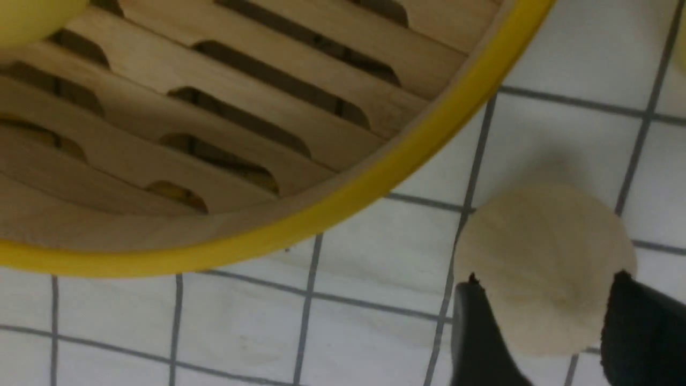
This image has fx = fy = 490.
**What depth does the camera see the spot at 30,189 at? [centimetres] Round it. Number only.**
14

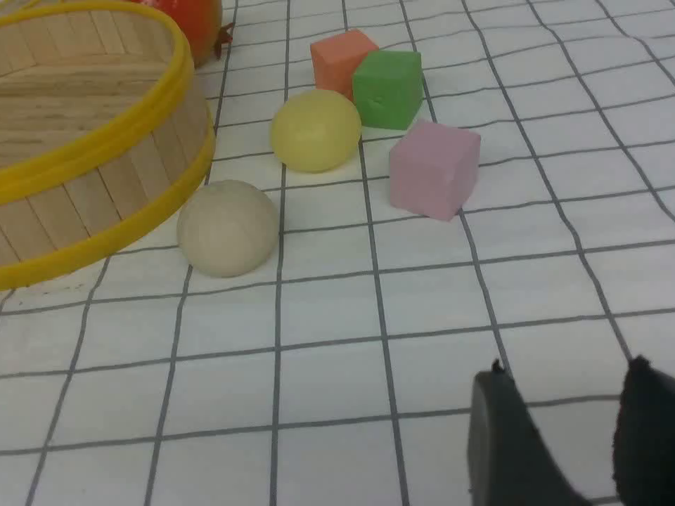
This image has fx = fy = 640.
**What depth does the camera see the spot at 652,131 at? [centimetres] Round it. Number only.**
39

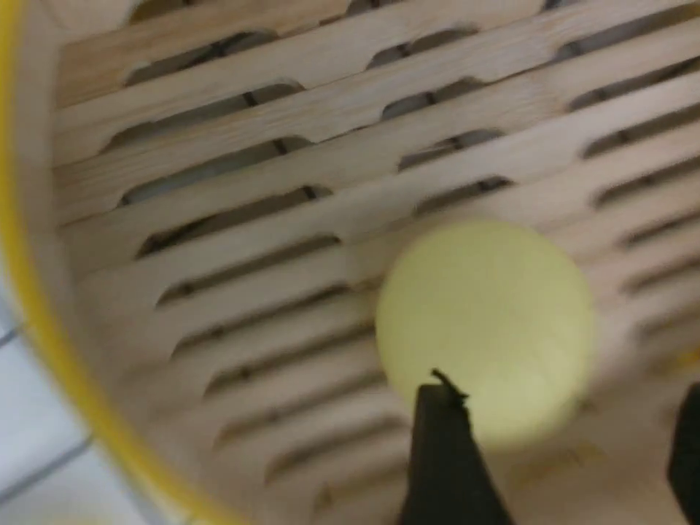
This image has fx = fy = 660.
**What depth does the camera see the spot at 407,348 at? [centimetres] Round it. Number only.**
15

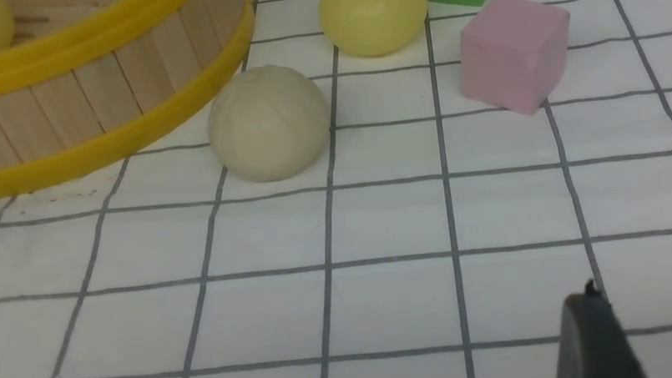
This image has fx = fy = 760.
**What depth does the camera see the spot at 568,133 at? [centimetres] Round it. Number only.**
34

